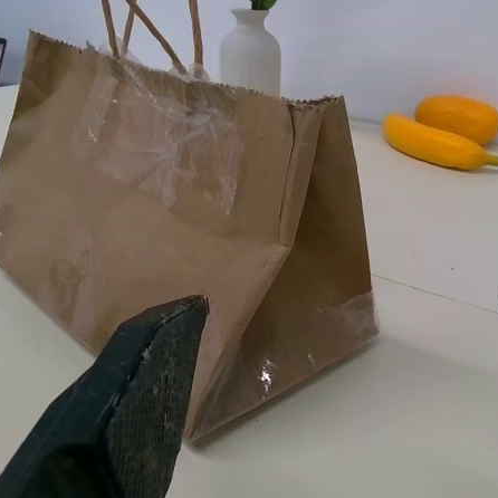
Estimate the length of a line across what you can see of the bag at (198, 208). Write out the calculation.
Physical span ≈ 22.3 cm
Opposite edges: (27, 54), (355, 350)
Span in the image = √((355 − 27)² + (350 − 54)²) = 442 px
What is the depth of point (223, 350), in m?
0.159
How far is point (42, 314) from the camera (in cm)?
24.9
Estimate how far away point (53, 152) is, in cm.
23.4
